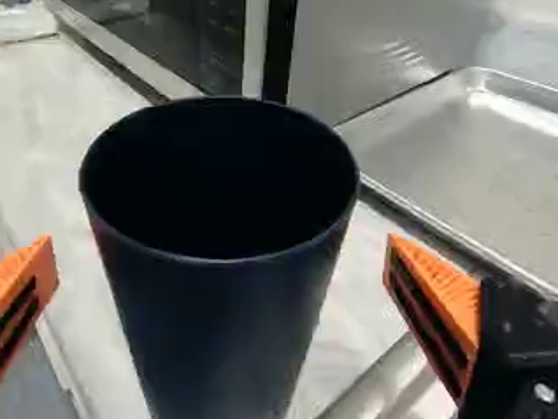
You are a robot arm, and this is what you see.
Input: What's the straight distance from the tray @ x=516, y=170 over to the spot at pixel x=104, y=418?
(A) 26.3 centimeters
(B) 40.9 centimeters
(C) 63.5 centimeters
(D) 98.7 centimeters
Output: (B) 40.9 centimeters
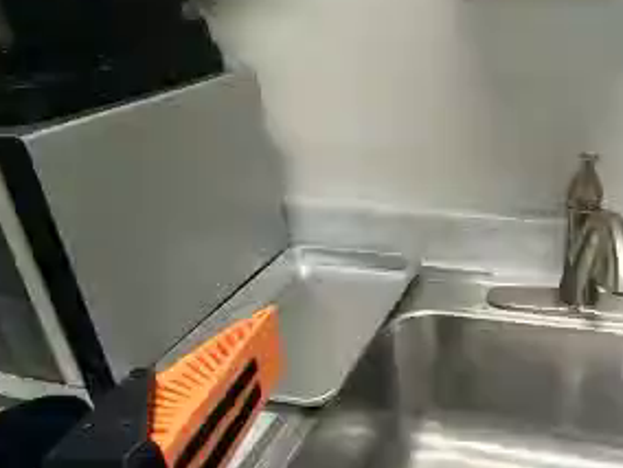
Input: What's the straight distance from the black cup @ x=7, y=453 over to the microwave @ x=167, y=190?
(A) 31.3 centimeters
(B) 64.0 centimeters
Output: (A) 31.3 centimeters
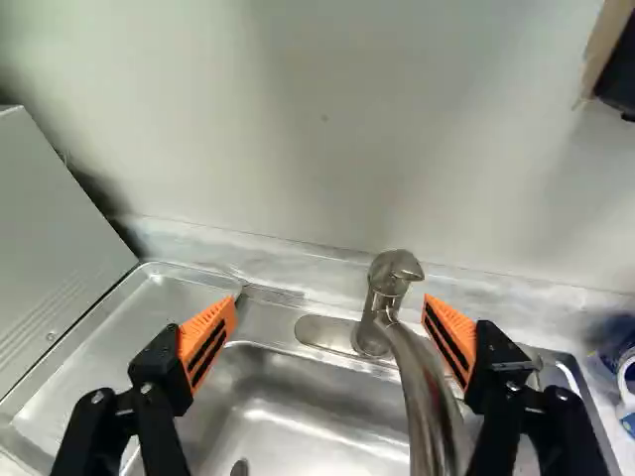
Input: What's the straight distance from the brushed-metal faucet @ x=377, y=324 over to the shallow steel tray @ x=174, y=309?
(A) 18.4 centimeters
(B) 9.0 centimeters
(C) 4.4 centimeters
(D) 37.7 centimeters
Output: (D) 37.7 centimeters
